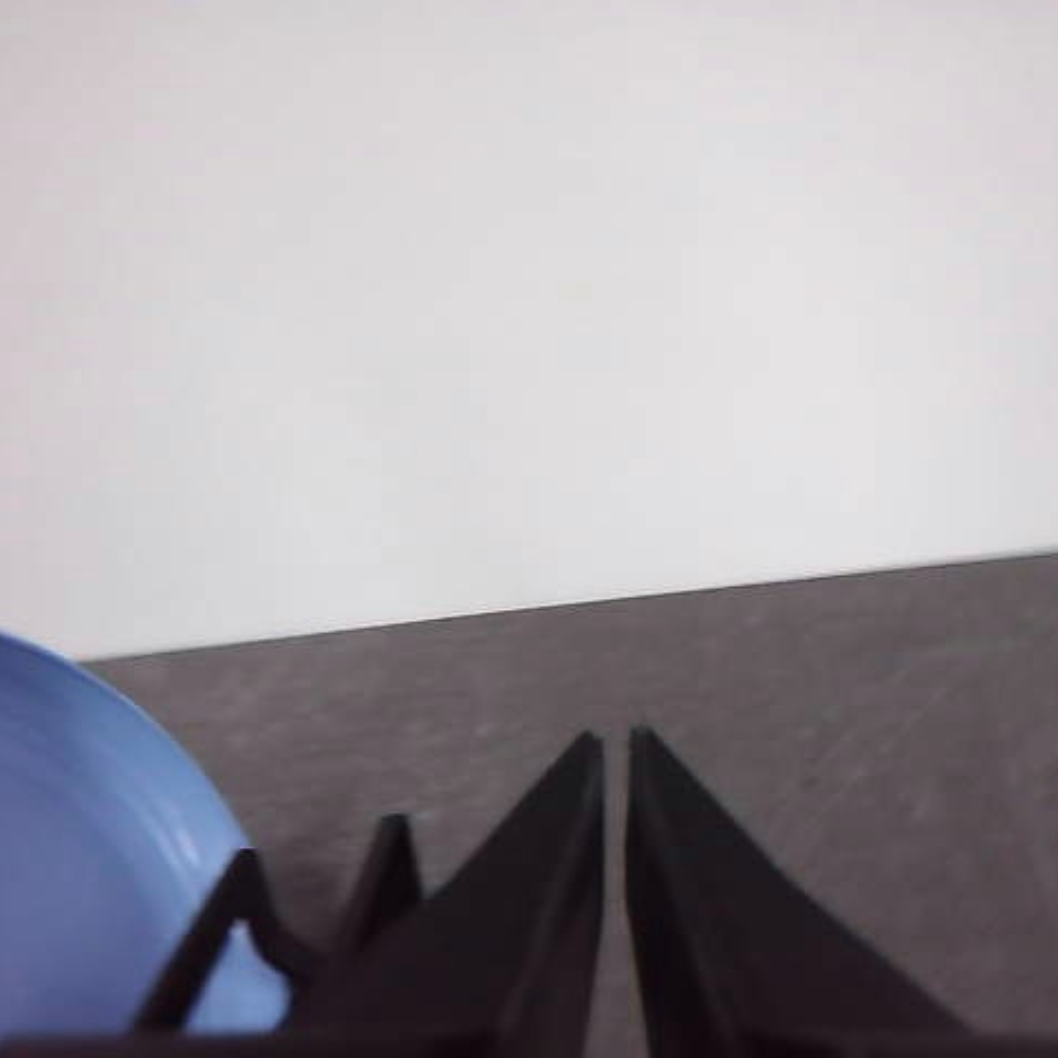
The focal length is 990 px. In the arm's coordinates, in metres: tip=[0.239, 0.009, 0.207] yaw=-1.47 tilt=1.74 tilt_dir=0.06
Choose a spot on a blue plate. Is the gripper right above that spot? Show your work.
Blue plate: at (20, 838)
Where the gripper would land: below the picture
Offset right in the picture ≈ -0.215 m
Offset up in the picture ≈ 0.193 m
Picture right, in the arm's axes = (cos(yaw), sin(yaw)) = (cos(-1.47), sin(-1.47)) = (0.101, -0.995)
Picture up, in the arm's axes = (-sin(yaw), cos(yaw)) = (0.995, 0.101)
Move = offset right × picture right + offset up × picture up = -0.215 × (0.101, -0.995) + 0.193 × (0.995, 0.101) = (0.170, 0.233) m
Target = tip + move = (0.239, 0.009) + (0.170, 0.233) = (0.409, 0.242) m
Length of the move = √(0.170² + 0.233²) = 0.288 m
Lined up (within 0.02 m)? 0.288 ≥ 0.02, so no
